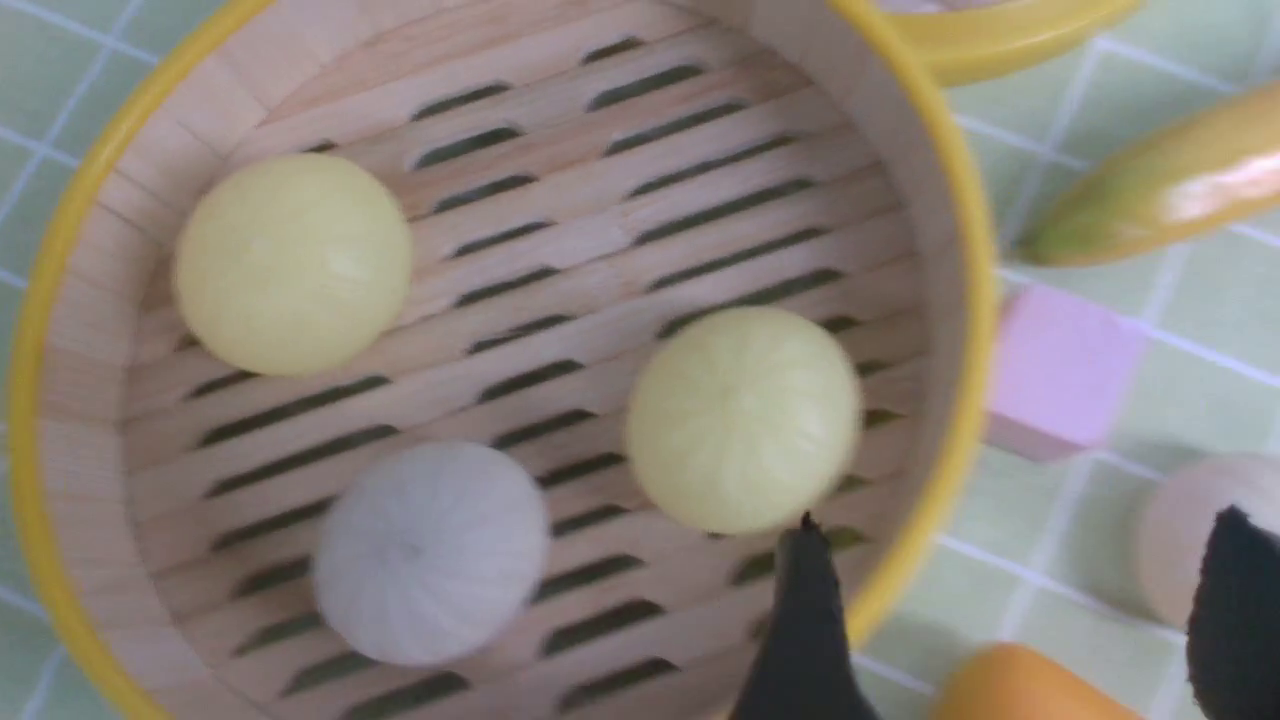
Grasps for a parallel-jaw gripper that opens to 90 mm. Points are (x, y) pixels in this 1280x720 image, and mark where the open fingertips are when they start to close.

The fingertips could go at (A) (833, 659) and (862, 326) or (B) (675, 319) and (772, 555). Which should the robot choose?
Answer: B

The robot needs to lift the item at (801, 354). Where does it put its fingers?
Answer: [[696, 590], [752, 270]]

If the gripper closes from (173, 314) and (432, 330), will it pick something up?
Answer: Yes

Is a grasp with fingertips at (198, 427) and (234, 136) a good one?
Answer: No

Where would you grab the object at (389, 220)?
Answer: [[215, 405], [403, 155]]

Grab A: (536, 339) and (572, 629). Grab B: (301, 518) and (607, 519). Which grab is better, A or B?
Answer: B

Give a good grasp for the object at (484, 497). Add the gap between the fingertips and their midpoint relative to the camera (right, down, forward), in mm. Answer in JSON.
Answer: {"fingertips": [[450, 704], [452, 403]], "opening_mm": 71, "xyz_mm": [-50, 42, 220]}

